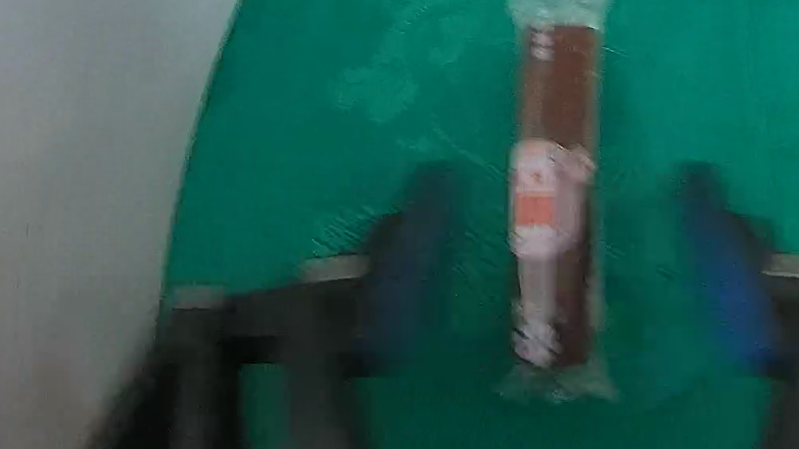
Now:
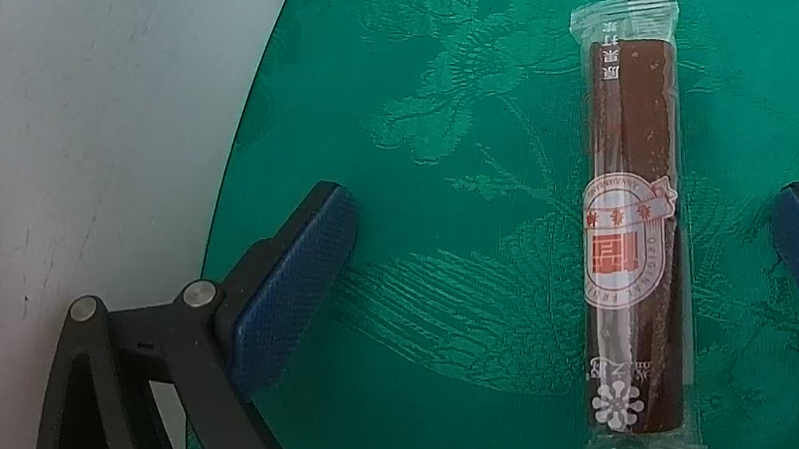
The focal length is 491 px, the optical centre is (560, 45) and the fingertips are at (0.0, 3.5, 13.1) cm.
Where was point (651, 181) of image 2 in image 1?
[569, 150]
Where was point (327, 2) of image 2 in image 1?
out of view
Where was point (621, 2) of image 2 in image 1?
out of view
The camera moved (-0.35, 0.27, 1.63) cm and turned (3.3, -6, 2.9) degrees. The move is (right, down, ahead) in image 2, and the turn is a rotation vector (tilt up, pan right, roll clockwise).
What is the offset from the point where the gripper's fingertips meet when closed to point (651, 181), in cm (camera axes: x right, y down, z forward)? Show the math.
Same point in image 1: (569, 150)
Lens distortion: too large to triangulate
Depth ≈ 10.0 cm
Right of the camera ≈ 1.9 cm
Down from the camera ≈ 2.9 cm
Offset = (right, down, depth) - fingertips = (1.9, 2.9, 10.0) - (0.0, 3.5, 13.1) = (1.9, -0.6, -3.1) cm
Would the fingertips close on that exact spot? maybe
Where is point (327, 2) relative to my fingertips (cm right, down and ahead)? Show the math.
Same point in image 1: out of view, so can't triangulate
Depth ≈ 15.0 cm
Right of the camera ≈ -7.8 cm
Down from the camera ≈ -1.4 cm
Offset = (right, down, depth) - fingertips = (-7.8, -1.4, 15.0) - (0.0, 3.5, 13.1) = (-7.8, -4.9, 1.9) cm
Would the fingertips close on that exact spot? no
